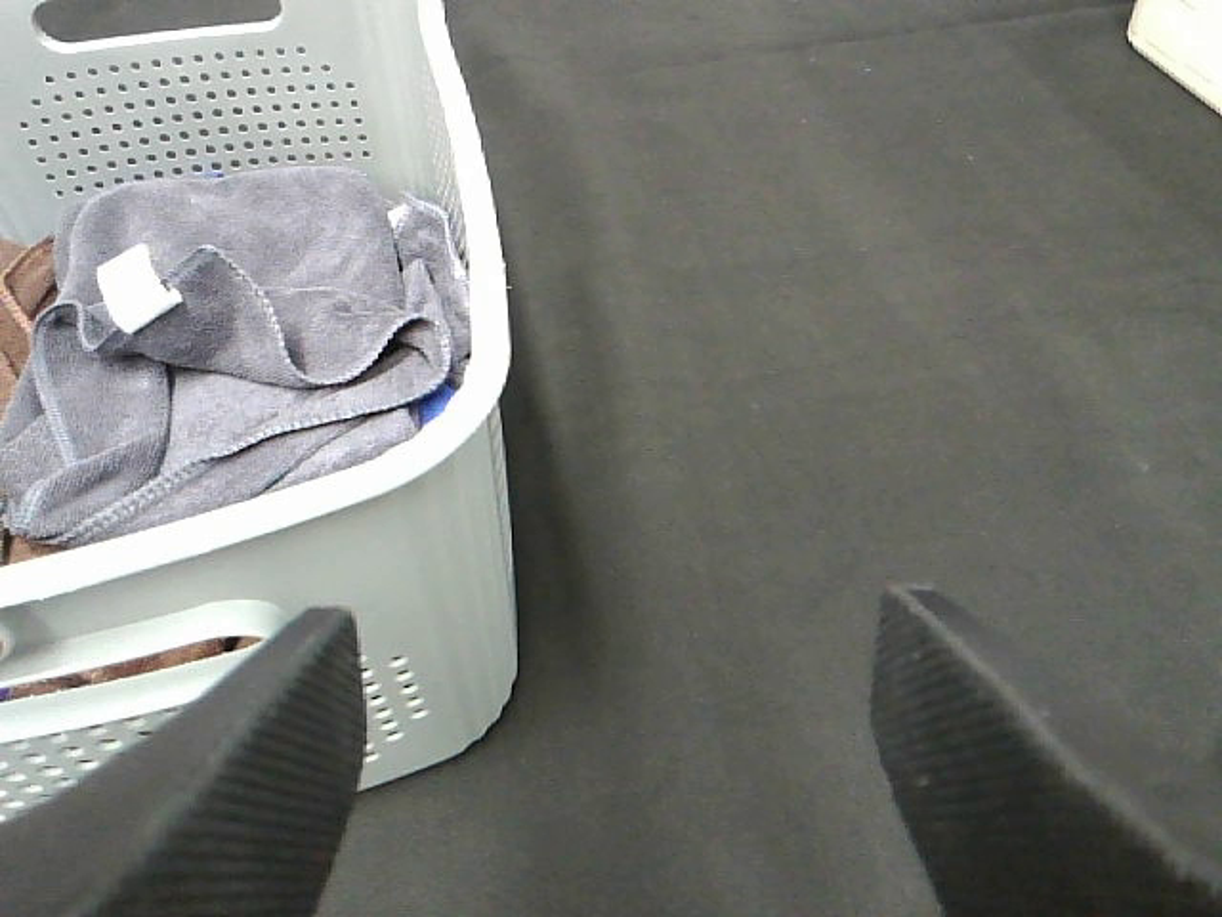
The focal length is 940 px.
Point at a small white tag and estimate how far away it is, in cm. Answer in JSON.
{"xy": [138, 283], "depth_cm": 37.0}
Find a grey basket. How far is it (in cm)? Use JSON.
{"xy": [459, 516], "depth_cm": 25.2}
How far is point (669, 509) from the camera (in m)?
0.438
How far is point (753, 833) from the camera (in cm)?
34.5
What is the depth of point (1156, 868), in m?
0.064
